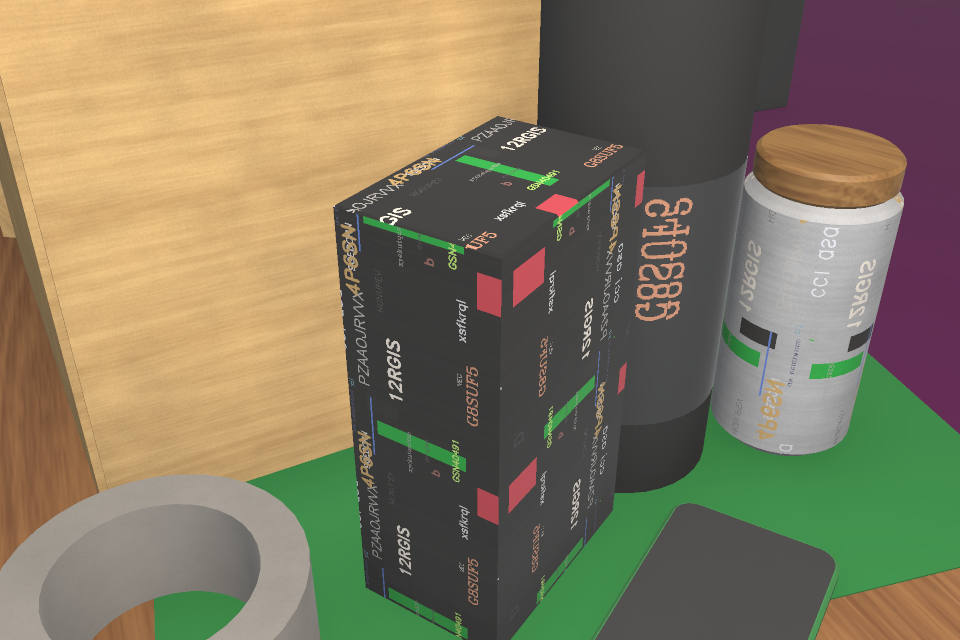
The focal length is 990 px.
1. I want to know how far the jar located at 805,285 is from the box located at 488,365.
around 18.3 cm
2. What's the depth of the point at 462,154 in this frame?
around 35.5 cm
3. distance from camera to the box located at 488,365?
around 31.3 cm
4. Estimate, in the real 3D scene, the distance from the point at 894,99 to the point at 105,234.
around 332.6 cm
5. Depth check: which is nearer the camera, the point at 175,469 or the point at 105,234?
the point at 105,234
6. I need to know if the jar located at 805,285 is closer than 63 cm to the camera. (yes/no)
yes
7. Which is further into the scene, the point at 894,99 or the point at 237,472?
the point at 894,99
